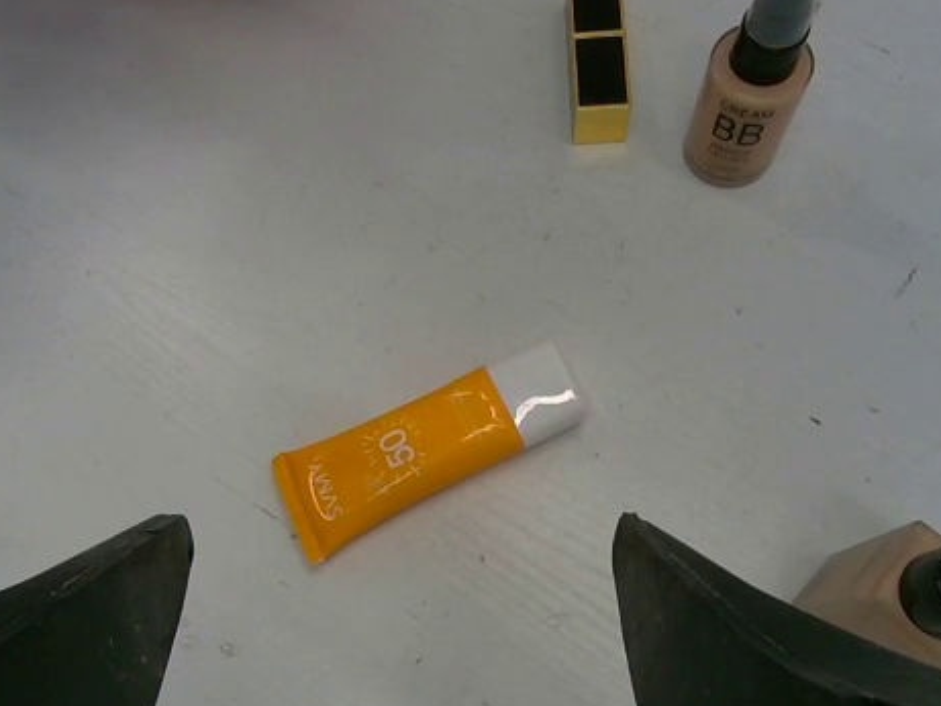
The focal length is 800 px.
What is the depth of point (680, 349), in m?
0.311
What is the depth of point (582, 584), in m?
0.290
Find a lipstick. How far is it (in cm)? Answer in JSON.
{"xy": [599, 54], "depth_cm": 32.8}
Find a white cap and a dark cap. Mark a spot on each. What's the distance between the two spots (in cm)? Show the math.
White cap: at (539, 394), depth ~ 29.2 cm
Dark cap: at (756, 80), depth ~ 27.9 cm
Difference across the image ~ 13.3 cm
Depth difference = 29.2 - 27.9 = 1.3 cm
Total distance = sqrt(difference across the image**2 + depth difference**2) = sqrt(13.3**2 + 1.3**2) = 13.4 cm
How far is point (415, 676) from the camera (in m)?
0.287
